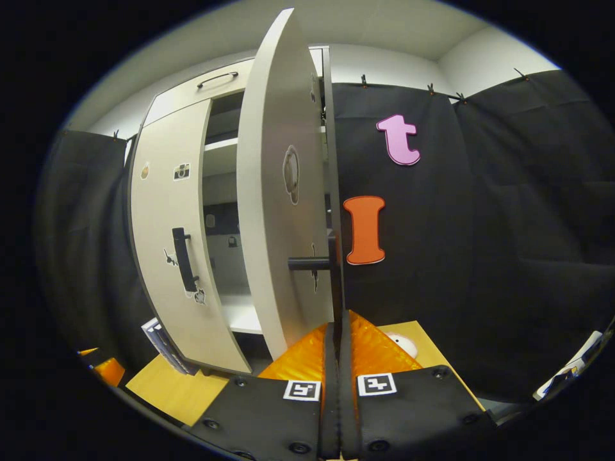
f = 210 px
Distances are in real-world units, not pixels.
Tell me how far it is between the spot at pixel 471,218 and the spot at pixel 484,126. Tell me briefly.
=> roughly 17.0 cm
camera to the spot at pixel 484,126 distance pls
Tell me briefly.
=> Roughly 17.8 cm from the viewpoint.
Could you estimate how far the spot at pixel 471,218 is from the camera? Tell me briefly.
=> 22.9 cm from the camera.
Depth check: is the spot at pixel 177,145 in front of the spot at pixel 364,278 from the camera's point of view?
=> Yes
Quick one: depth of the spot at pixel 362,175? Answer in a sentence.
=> It's about 24.6 cm away.
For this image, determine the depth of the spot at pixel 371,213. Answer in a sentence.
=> I'd estimate 25.0 cm.
